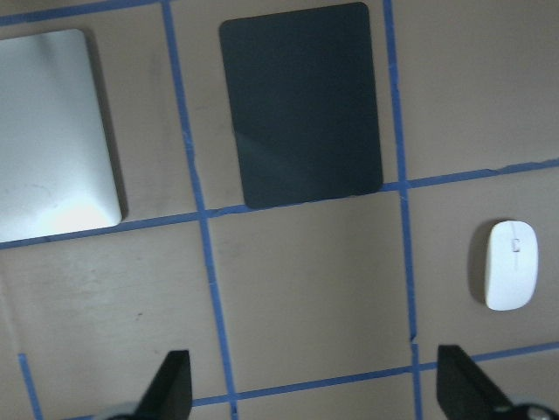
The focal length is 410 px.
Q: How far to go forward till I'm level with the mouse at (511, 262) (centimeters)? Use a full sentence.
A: Counting only the direction the gripper points, the mouse at (511, 262) is ahead of the jaw tips by 32.5 cm.
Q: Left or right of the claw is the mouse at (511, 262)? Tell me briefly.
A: The mouse at (511, 262) lies to the gripper's right.
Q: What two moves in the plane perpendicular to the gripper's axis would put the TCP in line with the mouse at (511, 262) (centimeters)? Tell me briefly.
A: Shift 26.3 cm right and 4.2 cm down.
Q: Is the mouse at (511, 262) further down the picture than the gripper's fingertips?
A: No.
